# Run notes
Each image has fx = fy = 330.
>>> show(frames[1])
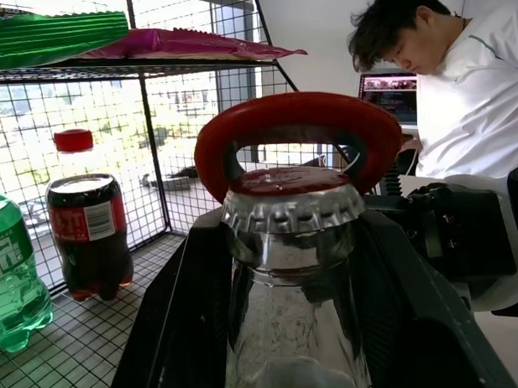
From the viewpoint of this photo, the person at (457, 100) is 90 cm away.
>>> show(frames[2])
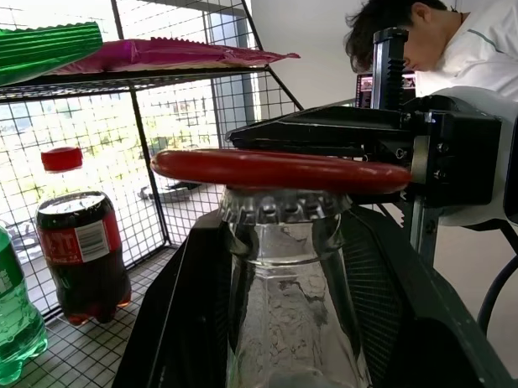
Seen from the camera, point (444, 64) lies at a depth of 92 cm.
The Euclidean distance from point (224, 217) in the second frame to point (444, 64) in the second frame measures 107 cm.
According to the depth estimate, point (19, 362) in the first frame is 25 cm from the camera.
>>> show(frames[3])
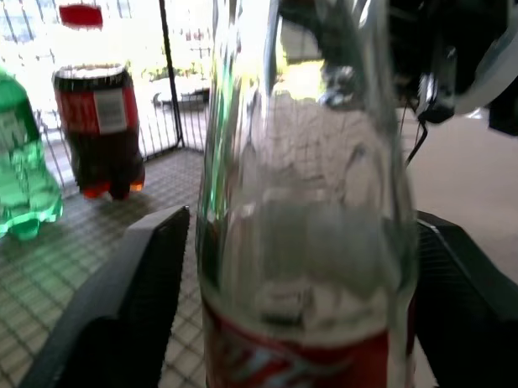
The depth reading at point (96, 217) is 29 cm.
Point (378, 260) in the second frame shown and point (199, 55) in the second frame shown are 15 cm apart.
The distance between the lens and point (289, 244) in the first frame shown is 7 cm.
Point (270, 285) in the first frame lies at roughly 7 cm from the camera.
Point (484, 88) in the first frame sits 86 cm from the camera.
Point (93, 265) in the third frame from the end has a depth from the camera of 30 cm.
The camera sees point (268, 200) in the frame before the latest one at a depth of 7 cm.
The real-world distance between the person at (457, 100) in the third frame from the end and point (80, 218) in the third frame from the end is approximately 97 cm.
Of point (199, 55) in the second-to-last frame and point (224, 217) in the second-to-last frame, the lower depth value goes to point (224, 217) in the second-to-last frame.
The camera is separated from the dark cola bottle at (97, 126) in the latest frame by 27 cm.
